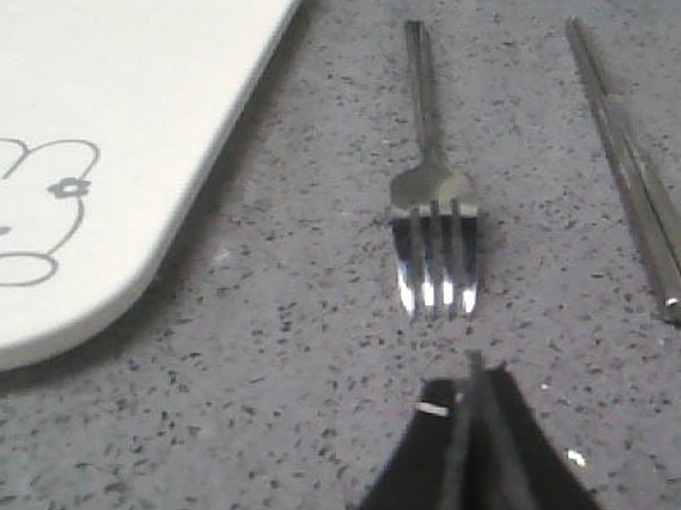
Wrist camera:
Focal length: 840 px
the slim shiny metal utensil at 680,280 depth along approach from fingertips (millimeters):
98
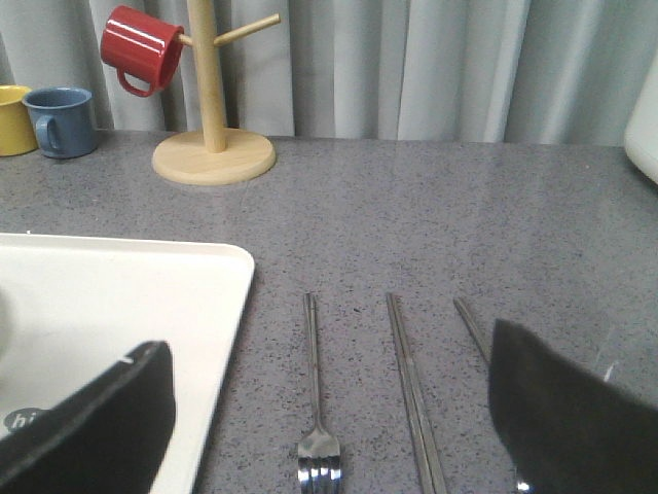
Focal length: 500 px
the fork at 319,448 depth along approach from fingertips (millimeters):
137
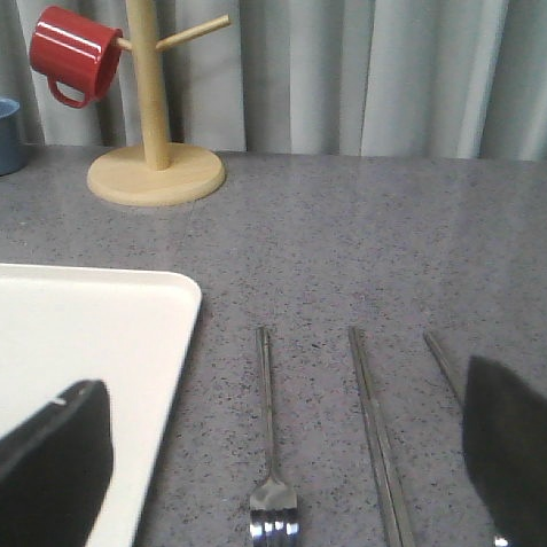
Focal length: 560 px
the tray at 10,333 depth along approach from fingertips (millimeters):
260
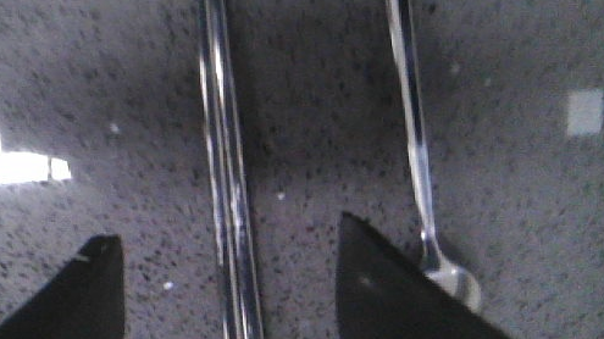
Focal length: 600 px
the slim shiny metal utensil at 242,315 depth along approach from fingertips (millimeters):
65
